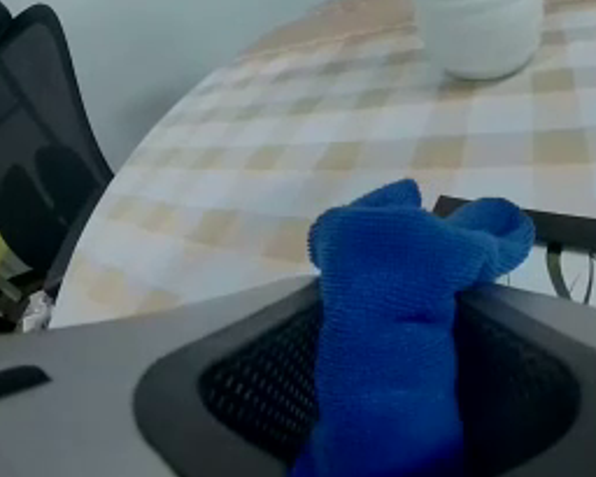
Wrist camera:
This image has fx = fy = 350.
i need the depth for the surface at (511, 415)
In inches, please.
Looks like 3.3 in.
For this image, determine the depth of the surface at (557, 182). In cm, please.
Estimated at 14.6 cm.
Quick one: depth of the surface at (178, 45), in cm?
The surface at (178, 45) sits about 115.0 cm away.
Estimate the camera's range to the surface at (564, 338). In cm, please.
That's 6.5 cm.
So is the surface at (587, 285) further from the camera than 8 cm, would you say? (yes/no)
yes
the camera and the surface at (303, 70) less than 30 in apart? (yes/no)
yes
